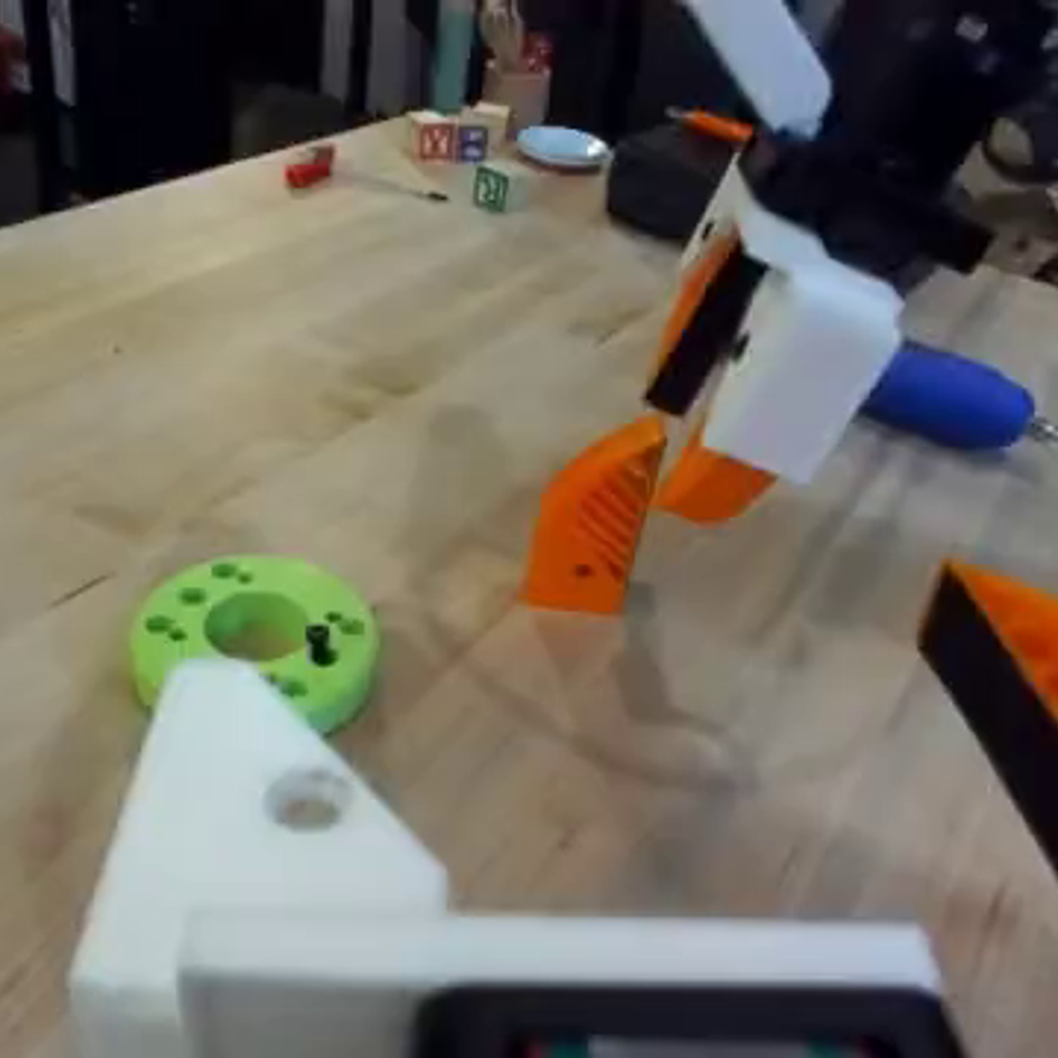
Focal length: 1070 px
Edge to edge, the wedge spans 42 mm.
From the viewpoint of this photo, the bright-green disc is 404 mm away.
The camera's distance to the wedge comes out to 419 mm.
